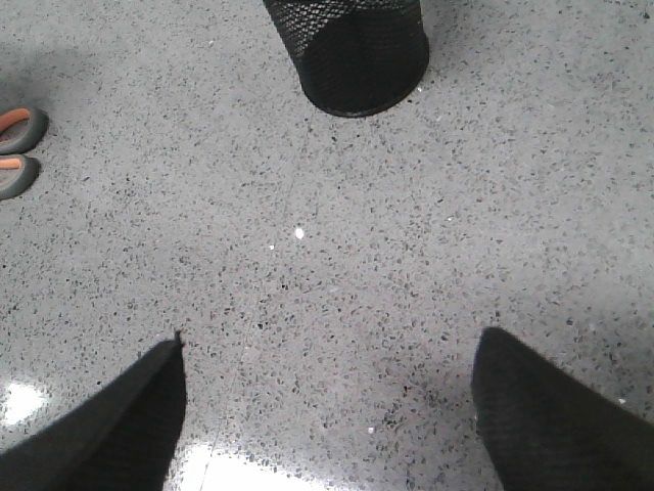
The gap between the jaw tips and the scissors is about 0.353 m.
